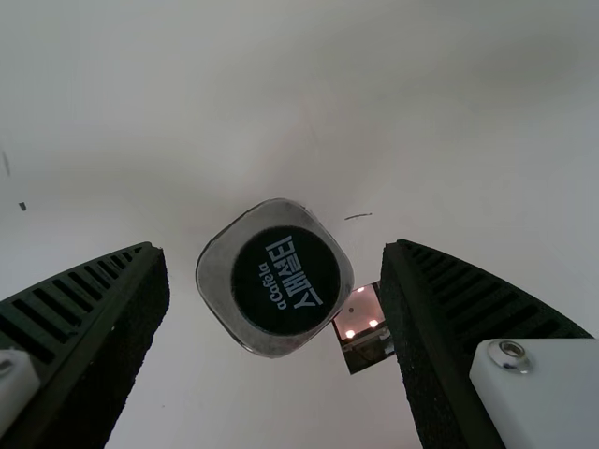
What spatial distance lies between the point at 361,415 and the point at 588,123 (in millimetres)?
336

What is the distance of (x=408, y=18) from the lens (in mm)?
326

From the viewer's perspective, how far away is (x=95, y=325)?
0.081 m

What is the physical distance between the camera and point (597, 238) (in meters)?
0.329

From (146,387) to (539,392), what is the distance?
27.3 centimetres

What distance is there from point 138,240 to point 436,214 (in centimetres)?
24.2

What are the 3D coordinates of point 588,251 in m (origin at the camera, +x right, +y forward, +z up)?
(0.261, 0.326, -0.029)

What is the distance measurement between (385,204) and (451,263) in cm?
20.4

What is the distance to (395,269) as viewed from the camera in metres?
0.105

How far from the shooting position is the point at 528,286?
0.314 metres

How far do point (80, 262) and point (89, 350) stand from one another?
228 mm

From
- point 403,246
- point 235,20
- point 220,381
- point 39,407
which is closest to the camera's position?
point 39,407

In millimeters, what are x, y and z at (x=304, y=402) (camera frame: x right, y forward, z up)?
(4, 279, -141)

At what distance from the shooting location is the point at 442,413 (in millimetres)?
69

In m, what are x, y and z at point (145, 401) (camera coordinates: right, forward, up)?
(-0.112, 0.264, -0.134)

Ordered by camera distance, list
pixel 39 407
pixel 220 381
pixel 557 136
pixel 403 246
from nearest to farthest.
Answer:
pixel 39 407, pixel 403 246, pixel 220 381, pixel 557 136

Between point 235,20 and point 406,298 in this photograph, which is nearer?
point 406,298

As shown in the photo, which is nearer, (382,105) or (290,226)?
(290,226)

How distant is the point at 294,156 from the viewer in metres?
0.298

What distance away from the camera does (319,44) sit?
1.021 feet

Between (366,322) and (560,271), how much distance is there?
183 mm

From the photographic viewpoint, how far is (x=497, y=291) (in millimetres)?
91

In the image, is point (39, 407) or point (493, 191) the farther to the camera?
point (493, 191)
